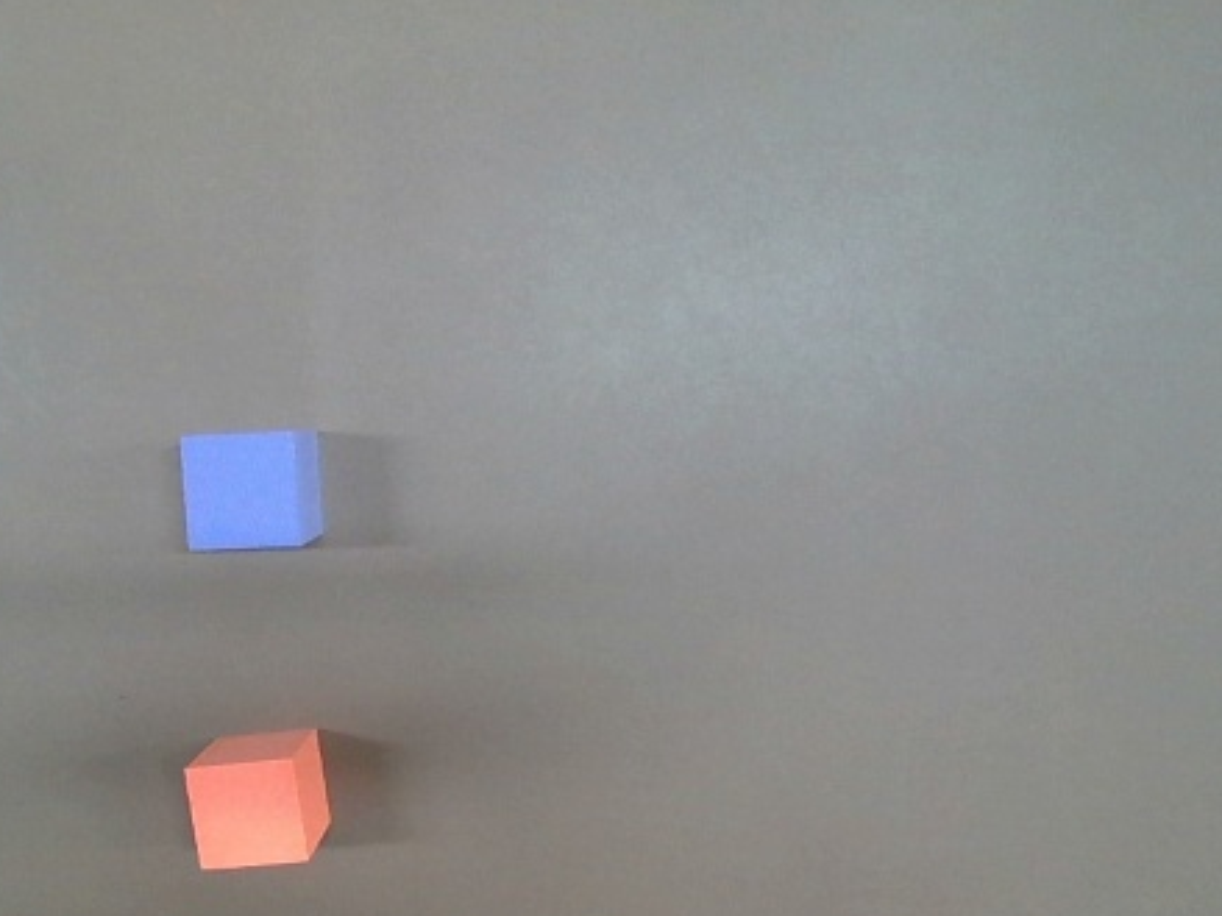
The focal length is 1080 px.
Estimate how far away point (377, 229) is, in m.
0.595
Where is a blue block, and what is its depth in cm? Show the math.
Location: (249, 483)
Opposite edges: (249, 432), (255, 546)
Span in the image = √((255 - 249)² + (546 - 432)²) = 114 px
Real span ≈ 5.9 cm
Distance = focal length · real span / span in the image = 1080 · 5.9 / 114 = 55.9 cm
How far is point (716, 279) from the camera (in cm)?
59.0
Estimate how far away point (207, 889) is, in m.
0.677
